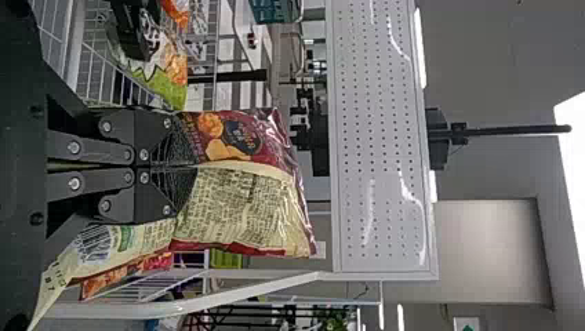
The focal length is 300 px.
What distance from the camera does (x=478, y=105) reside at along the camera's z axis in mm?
2730

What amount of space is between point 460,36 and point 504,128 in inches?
82.37

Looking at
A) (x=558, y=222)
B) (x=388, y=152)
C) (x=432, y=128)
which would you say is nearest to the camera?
(x=388, y=152)

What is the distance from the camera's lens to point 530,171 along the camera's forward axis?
2103mm

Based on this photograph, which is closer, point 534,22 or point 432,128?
point 432,128

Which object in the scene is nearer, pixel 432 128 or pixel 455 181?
pixel 432 128

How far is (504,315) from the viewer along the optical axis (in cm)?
221.4

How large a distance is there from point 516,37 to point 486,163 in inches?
40.12

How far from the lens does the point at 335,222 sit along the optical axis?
0.571 m

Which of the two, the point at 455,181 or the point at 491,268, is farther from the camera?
the point at 455,181

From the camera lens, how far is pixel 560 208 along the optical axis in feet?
6.095

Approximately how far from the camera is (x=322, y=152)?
1.563m

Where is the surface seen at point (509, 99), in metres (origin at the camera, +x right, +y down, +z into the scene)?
(1.649, -0.498, 2.301)

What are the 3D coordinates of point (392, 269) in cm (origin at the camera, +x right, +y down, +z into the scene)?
(17.4, 19.2, 54.3)

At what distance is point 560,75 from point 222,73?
6.866 feet

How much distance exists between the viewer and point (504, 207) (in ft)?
6.799

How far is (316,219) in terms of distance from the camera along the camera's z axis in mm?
2184

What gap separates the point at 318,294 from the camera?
83.79 inches

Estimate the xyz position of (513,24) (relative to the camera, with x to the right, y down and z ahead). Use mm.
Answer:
(1644, -1062, 2249)

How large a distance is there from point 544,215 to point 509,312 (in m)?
0.793

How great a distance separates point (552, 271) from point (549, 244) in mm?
164

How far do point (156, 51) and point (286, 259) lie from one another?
6.147 feet

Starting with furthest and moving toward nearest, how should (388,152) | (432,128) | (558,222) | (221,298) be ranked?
1. (558,222)
2. (432,128)
3. (388,152)
4. (221,298)
